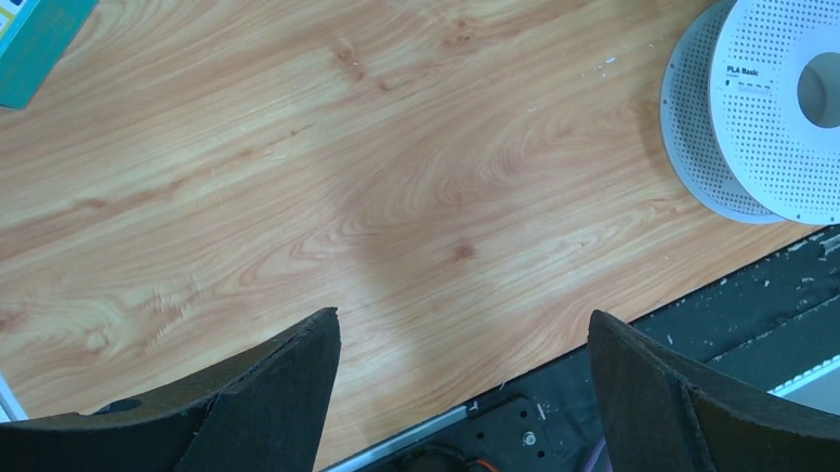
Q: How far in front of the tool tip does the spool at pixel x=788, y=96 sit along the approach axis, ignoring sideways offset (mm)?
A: approximately 220 millimetres
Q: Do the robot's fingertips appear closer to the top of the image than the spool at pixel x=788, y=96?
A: no
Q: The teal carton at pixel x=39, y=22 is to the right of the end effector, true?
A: no
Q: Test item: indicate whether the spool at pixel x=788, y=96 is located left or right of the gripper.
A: right
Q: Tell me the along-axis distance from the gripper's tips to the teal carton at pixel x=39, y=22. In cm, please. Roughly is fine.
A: approximately 22 centimetres
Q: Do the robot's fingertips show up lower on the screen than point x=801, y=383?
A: no
